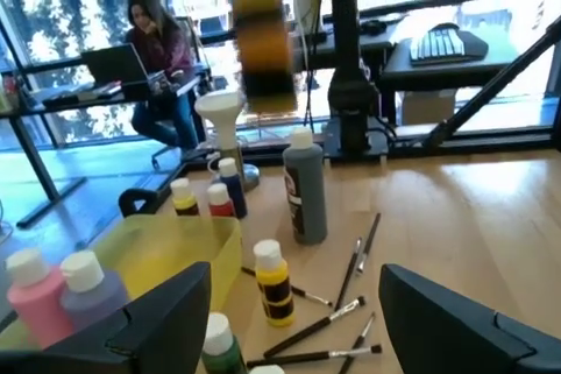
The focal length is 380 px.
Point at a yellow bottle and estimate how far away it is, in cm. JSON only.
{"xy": [272, 275], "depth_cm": 38.3}
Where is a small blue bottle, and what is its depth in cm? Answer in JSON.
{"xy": [228, 169], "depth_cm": 59.4}
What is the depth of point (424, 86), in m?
1.021
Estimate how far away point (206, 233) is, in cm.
52.9
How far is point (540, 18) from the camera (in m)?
2.851
